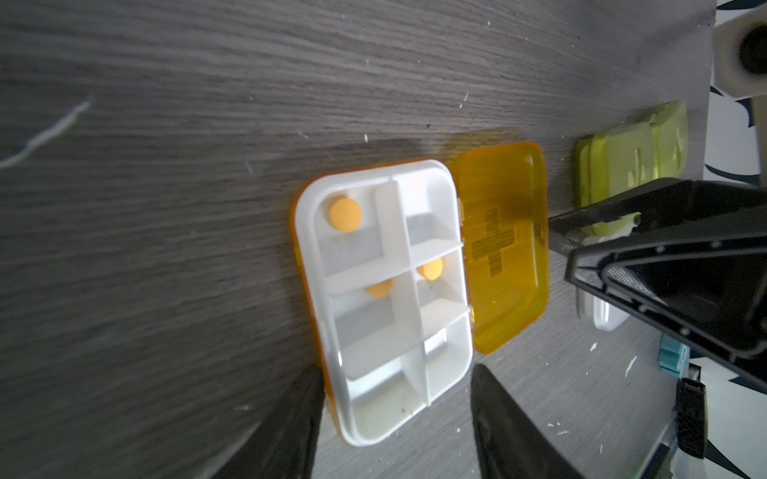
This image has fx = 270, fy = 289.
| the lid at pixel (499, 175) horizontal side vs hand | Right. |
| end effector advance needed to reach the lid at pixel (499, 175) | 7cm. |
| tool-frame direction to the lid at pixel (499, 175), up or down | Up. |
